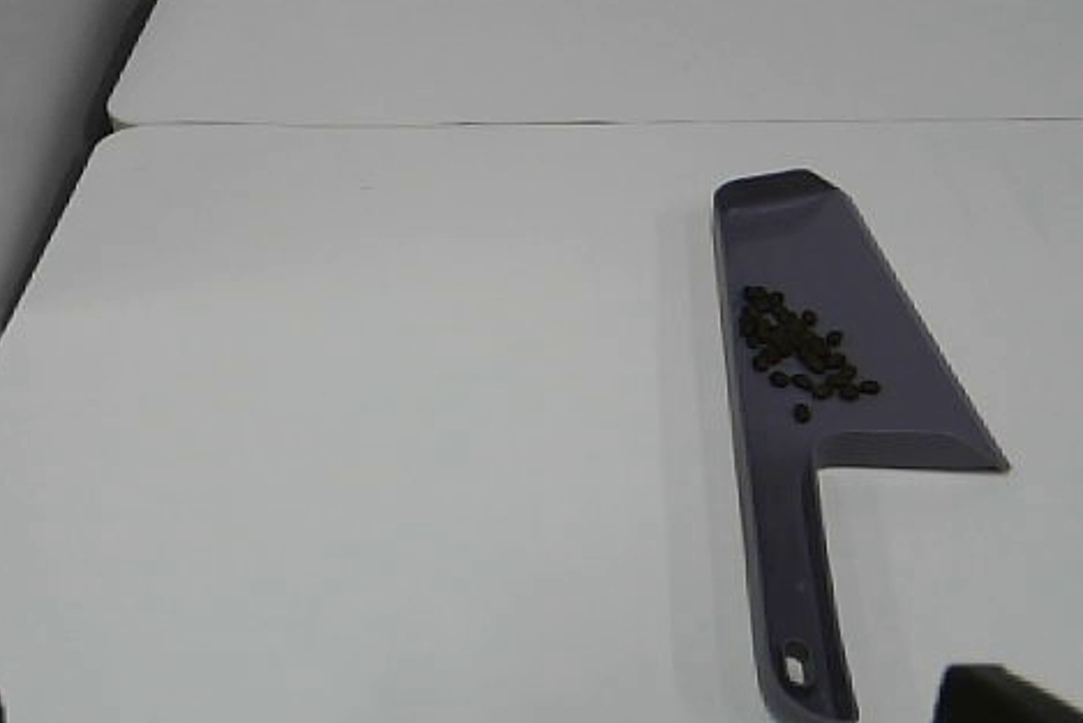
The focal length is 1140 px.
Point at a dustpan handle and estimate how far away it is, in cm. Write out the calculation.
Location: (807, 631)
Edge pixels: (756, 609), (831, 596)
Span in pixels = sqrt((831 - 756)^2 + (609 - 596)^2) = 76 px
Physical span: about 2.9 cm
Distance = focal length * physical span / span in pixels = 1140 * 2.9 / 76 = 43.5 cm
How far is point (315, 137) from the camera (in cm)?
64.9
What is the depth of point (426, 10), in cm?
74.4
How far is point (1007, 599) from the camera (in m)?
0.43
